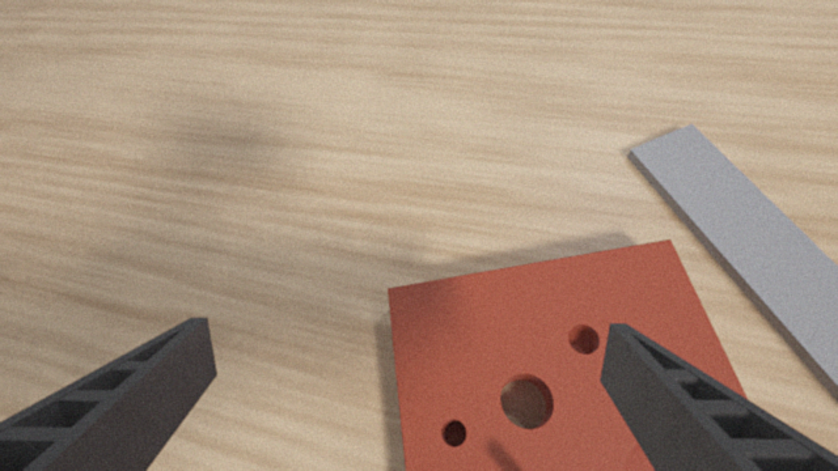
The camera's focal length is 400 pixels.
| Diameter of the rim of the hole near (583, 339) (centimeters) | 1.0 |
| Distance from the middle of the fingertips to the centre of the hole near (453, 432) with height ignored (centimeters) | 1.5 |
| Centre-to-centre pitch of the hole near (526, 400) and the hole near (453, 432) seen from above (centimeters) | 2.6 |
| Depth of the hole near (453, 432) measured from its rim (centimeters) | 1.2 |
